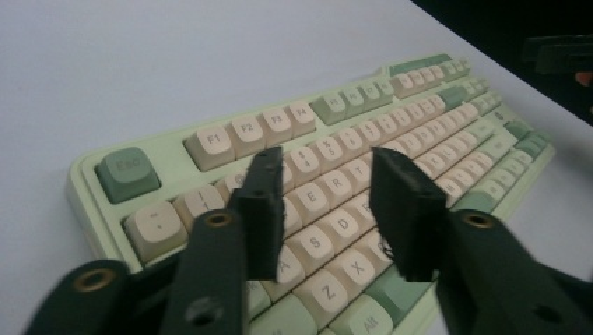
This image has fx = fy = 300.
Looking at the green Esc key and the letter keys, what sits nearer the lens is the green Esc key.
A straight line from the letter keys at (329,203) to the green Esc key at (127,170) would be 90 mm long.
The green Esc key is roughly 20 mm across.
